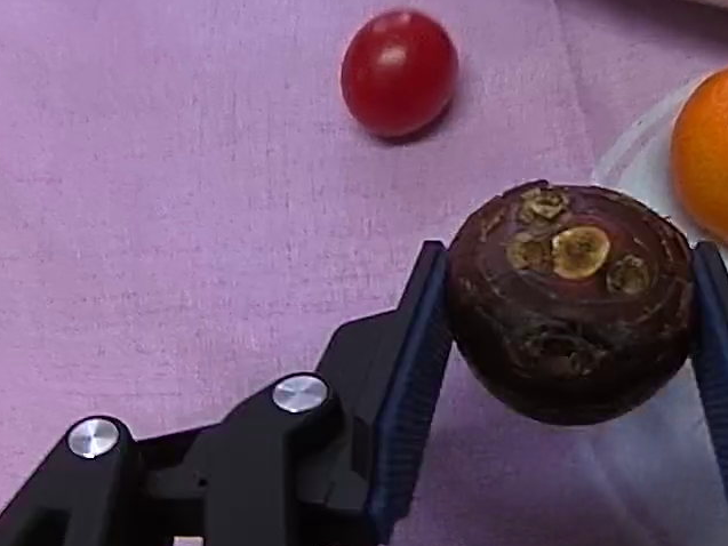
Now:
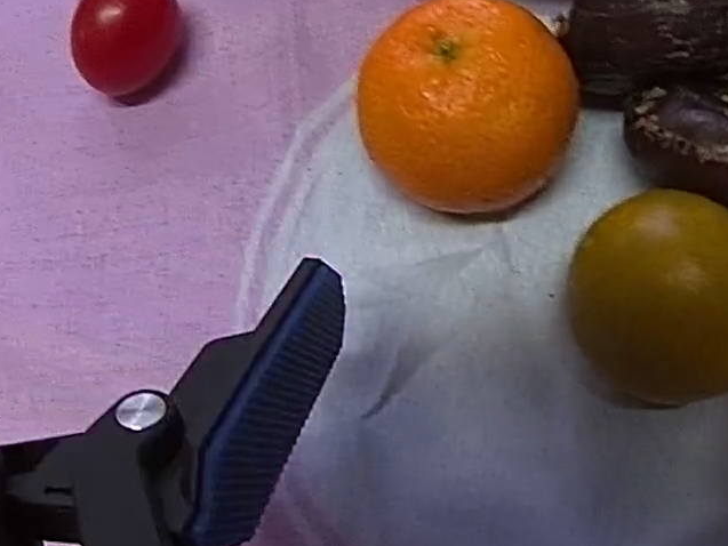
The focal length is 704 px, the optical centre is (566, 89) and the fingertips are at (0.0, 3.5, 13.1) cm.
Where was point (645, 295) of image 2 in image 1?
out of view
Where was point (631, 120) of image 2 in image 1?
out of view
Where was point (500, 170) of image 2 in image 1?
out of view
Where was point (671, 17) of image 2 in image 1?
out of view
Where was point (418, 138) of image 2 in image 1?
out of view
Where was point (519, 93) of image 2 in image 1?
out of view
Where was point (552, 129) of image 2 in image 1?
out of view
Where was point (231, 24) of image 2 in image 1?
[501, 69]
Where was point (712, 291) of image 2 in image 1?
out of view
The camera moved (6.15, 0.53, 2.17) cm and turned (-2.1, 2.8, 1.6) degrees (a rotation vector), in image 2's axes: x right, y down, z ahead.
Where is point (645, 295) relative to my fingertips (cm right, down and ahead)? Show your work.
In image 1: out of view, so can't triangulate
Depth by eye ≈ 11.2 cm
Right of the camera = (x - centre x) * depth / focal length = (645 - 566) * 11.2 / 704 = 1.3 cm
Down from the camera = (y - centre y) * depth / focal length = (295 - 89) * 11.2 / 704 = 3.3 cm
Offset = (right, down, depth) - fingertips = (1.3, 3.3, 11.2) - (0.0, 3.5, 13.1) = (1.3, -0.2, -1.9) cm
Between the fingers? yes
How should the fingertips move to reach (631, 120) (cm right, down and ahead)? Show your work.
In image 1: out of view, so can't triangulate
Depth by eye ≈ 14.1 cm
Right of the camera = (x - centre x) * depth / focal length = (631 - 566) * 14.1 / 704 = 1.3 cm
Down from the camera = (y - centre y) * depth / focal length = (120 - 89) * 14.1 / 704 = 0.6 cm
Offset = (right, down, depth) - fingertips = (1.3, 0.6, 14.1) - (0.0, 3.5, 13.1) = (1.3, -2.9, 1.0) cm
Between the fingers? no
